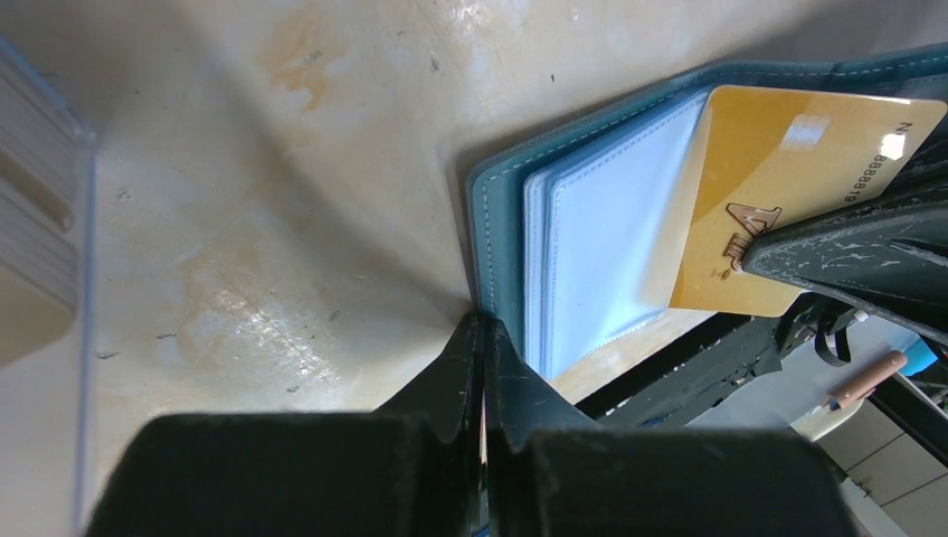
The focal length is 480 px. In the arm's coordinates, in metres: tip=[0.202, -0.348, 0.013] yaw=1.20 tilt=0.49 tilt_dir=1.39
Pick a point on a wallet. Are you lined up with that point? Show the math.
Wallet: at (574, 318)
Spot straight below the gripper: (477, 324)
Error right in the image: about 0.030 m
Error up in the image: about -0.001 m
Image right, in the arm's axes = (cos(yaw), sin(yaw)) = (cos(1.20), sin(1.20)) = (0.362, 0.932)
Image up, in the arm's axes = (-sin(yaw), cos(yaw)) = (-0.932, 0.362)
Move = error right * image right + error up * image up = 0.030 * (0.362, 0.932) + (-0.001) * (-0.932, 0.362) = (0.012, 0.028) m
New position = tip + move = (0.202, -0.348) + (0.012, 0.028) = (0.214, -0.320) m
Distance to move = sqrt(0.012^2 + 0.028^2) = 0.030 m
Lined up (within 0.02 m)? 0.030 >= 0.02, so no
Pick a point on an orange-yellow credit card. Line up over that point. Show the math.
Orange-yellow credit card: at (811, 150)
Spot straight below the gripper: (477, 324)
Error right in the image: about 0.086 m
Error up in the image: about 0.053 m
Image right, in the arm's axes = (cos(yaw), sin(yaw)) = (cos(1.20), sin(1.20)) = (0.362, 0.932)
Image up, in the arm's axes = (-sin(yaw), cos(yaw)) = (-0.932, 0.362)
Move = error right * image right + error up * image up = 0.086 * (0.362, 0.932) + 0.053 * (-0.932, 0.362) = (-0.018, 0.099) m
New position = tip + move = (0.202, -0.348) + (-0.018, 0.099) = (0.184, -0.249) m
Distance to move = sqrt((-0.018)^2 + 0.099^2) = 0.101 m
Already lined up (within 0.02 m)? 0.101 >= 0.02, so no
